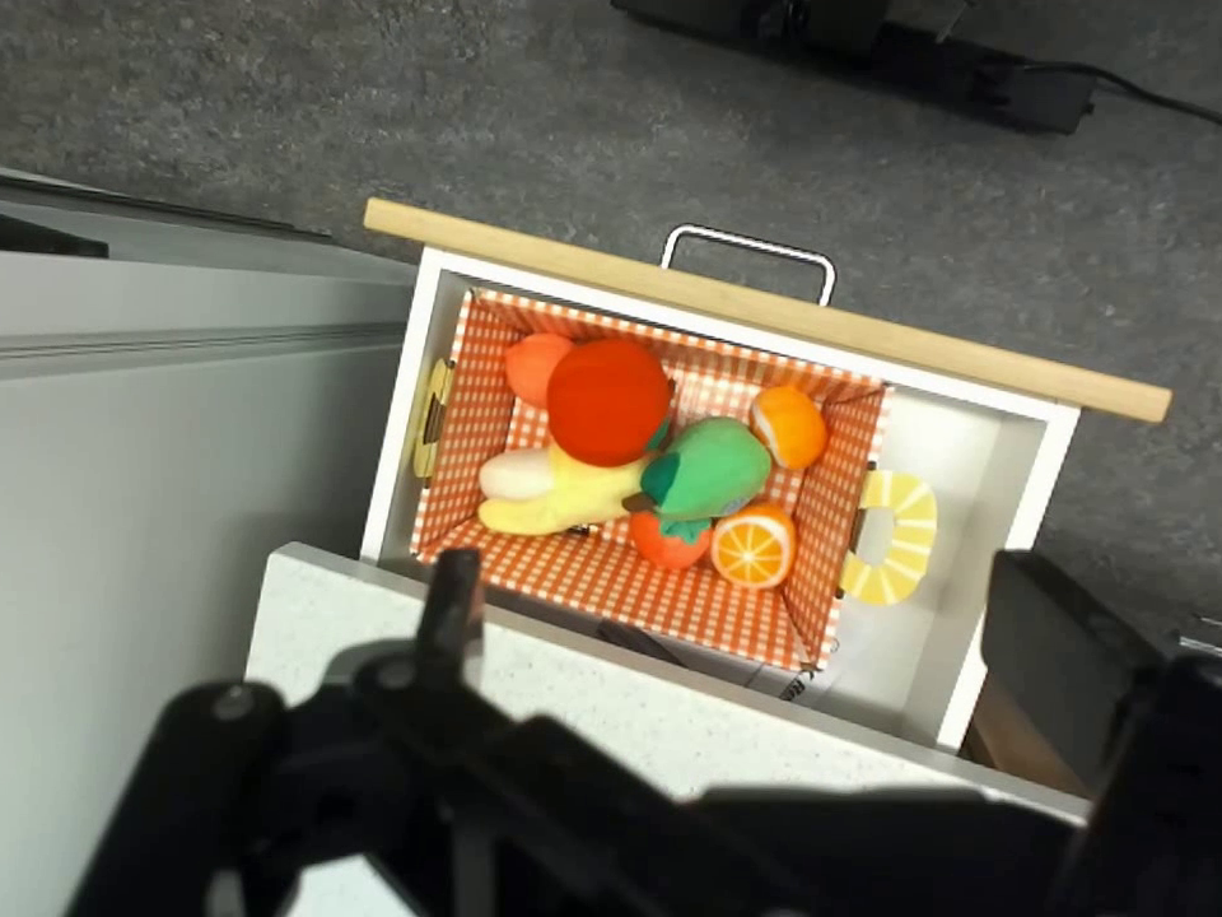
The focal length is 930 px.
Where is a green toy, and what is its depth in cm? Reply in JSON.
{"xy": [710, 469], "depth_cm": 58.8}
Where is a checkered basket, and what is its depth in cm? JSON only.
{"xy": [825, 522], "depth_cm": 58.5}
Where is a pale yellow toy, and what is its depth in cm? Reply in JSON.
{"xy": [560, 489], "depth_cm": 62.6}
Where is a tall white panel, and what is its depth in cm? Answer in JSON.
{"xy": [50, 535], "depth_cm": 48.5}
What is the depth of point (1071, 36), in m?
1.20
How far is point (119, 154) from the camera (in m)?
1.55
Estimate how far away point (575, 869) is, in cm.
8.0
